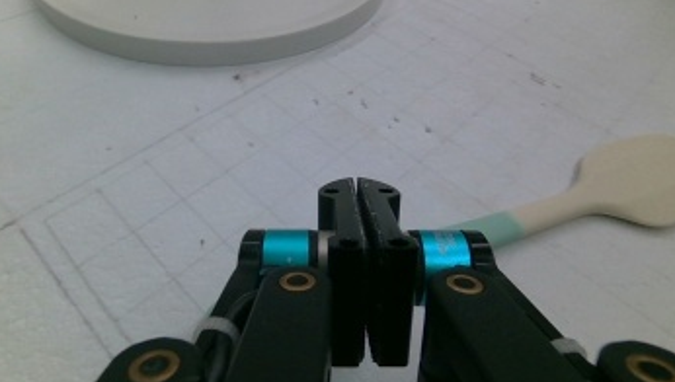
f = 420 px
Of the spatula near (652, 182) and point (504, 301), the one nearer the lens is point (504, 301).
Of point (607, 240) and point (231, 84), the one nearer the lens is point (607, 240).
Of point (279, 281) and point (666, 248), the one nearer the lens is point (279, 281).
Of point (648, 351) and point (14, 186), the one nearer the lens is point (648, 351).
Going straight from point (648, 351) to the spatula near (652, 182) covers 14.8 cm.
